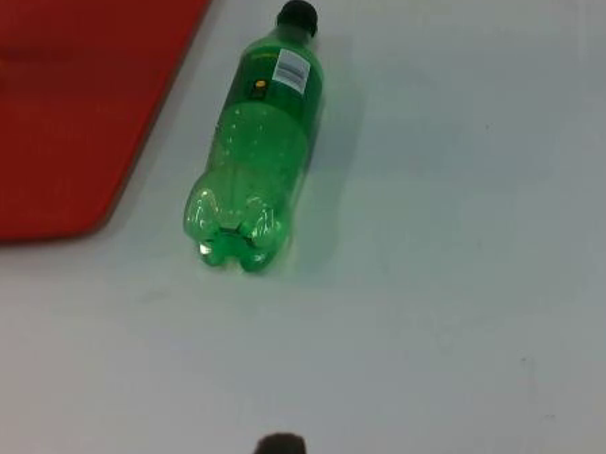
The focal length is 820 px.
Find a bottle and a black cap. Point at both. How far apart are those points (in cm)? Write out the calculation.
Bottle: pixel (240, 202), depth ≈ 48.3 cm
Black cap: pixel (299, 15), depth ≈ 62.3 cm
Difference across the image ≈ 15.4 cm
Depth difference = 62.3 - 48.3 = 14.0 cm
Straight-line distance = √(difference across the image² + depth difference²) = √(15.4² + 14.0²) = 20.8 cm
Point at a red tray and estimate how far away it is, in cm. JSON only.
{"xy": [87, 6], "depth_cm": 70.2}
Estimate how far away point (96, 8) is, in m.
0.70
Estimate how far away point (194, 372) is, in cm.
46.4
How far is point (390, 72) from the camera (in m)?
0.63
